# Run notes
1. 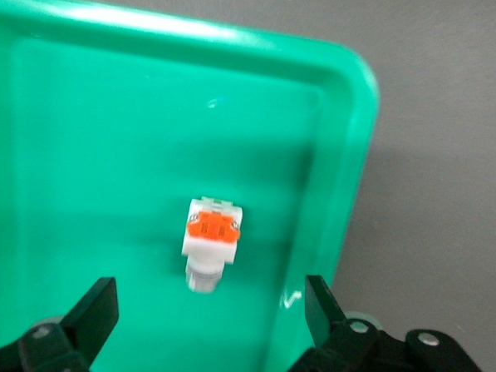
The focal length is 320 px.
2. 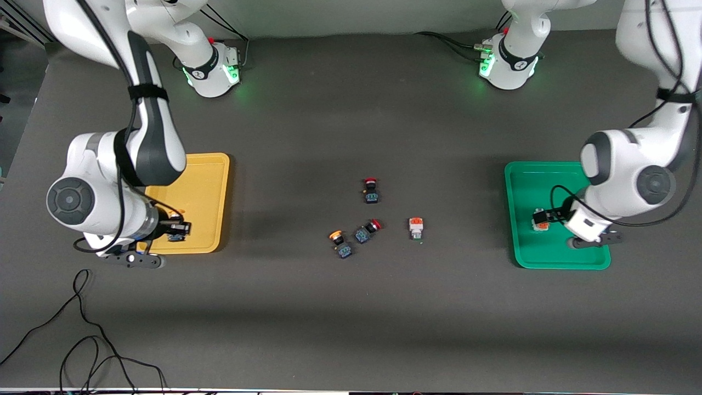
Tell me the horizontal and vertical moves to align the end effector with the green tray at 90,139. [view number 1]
Left by 9.1 cm / up by 8.2 cm.

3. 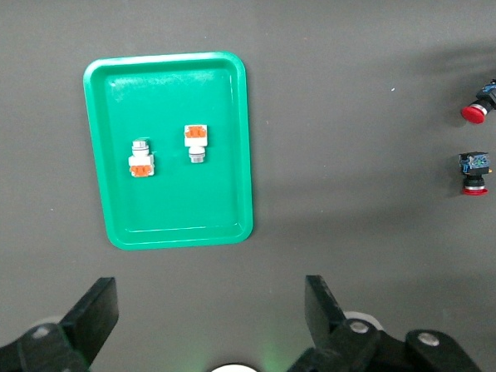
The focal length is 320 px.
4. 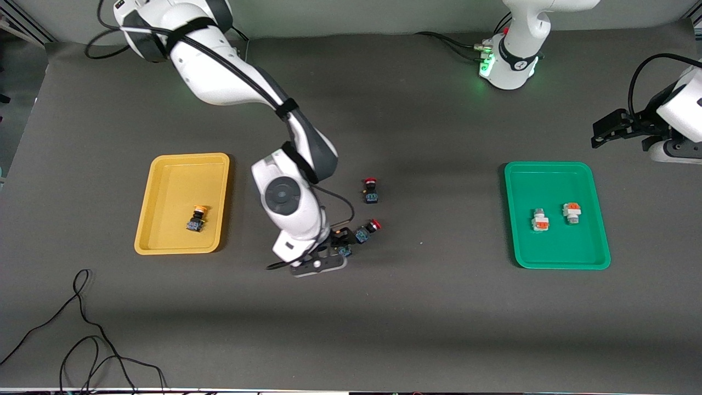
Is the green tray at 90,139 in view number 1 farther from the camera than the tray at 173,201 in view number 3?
No.

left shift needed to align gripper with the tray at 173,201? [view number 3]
Yes.

